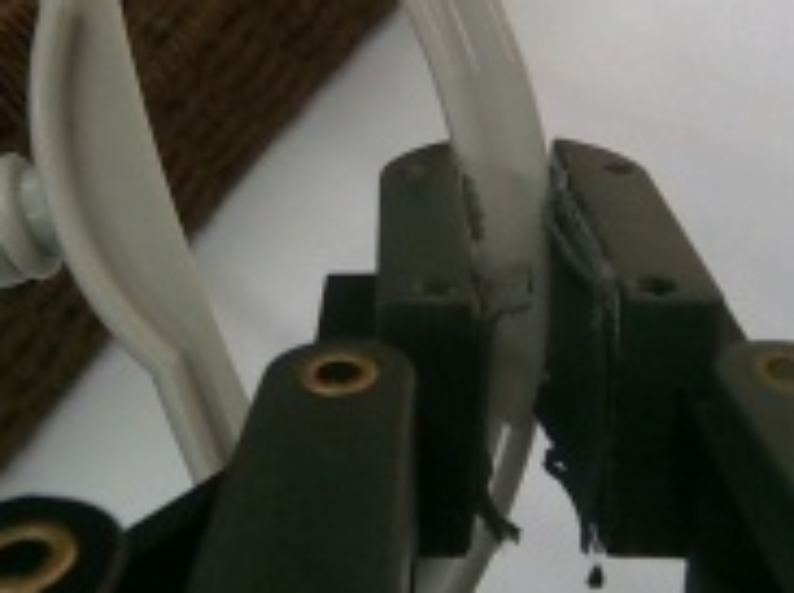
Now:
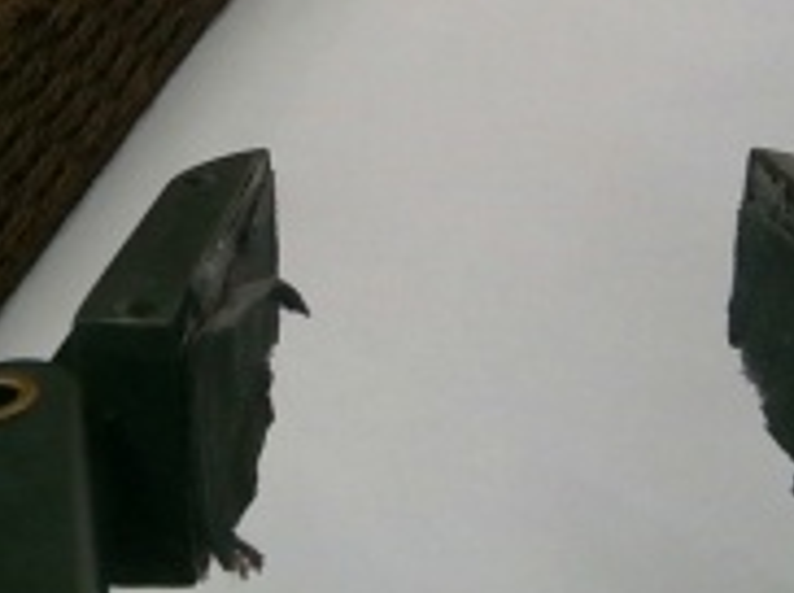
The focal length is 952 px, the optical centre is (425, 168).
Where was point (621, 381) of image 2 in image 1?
out of view
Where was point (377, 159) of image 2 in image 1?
hidden
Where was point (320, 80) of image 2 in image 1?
hidden
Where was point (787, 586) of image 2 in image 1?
out of view
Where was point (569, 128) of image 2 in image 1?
hidden
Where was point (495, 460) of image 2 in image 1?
out of view
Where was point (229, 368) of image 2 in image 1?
on the gripper
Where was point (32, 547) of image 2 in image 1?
on the gripper
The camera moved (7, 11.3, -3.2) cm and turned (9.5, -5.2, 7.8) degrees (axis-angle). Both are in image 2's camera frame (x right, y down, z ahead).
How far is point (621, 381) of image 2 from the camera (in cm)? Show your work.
Same point in image 1: out of view, so can't triangulate
Estimated depth ≈ 21.1 cm
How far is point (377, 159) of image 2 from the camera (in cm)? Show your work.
Same point in image 1: hidden, so can't triangulate
Estimated depth ≈ 29.3 cm
